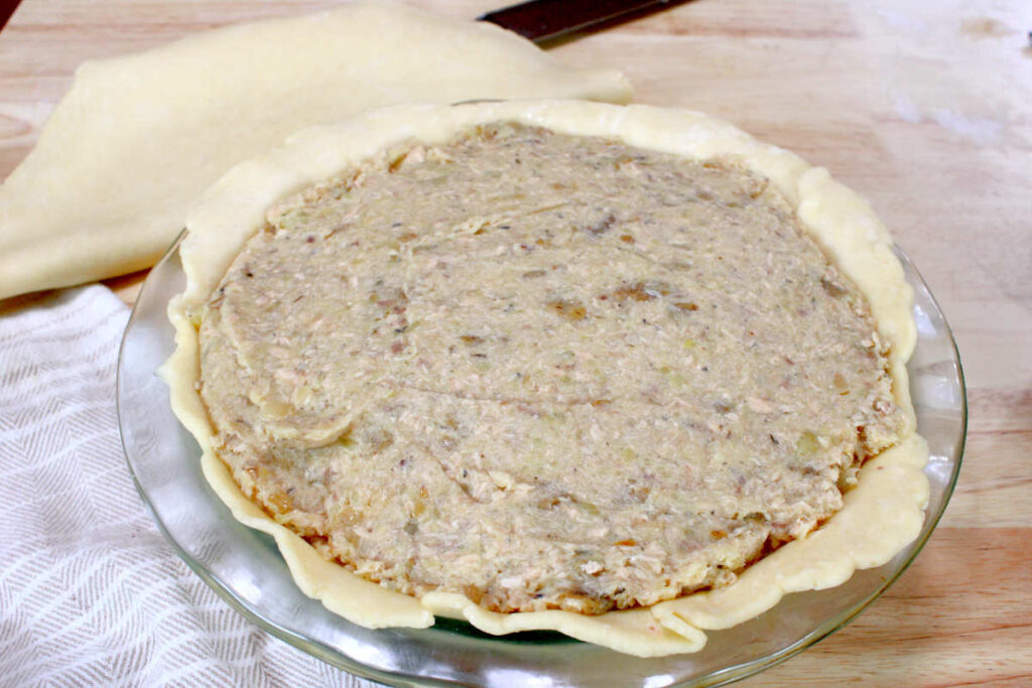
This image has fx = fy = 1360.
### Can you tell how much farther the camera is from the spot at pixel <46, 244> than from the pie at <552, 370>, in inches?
3.6

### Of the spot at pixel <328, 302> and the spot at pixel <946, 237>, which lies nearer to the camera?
spot at pixel <328, 302>

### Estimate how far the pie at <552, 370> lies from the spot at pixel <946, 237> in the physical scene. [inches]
9.3

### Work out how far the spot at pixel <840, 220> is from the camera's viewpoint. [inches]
19.0

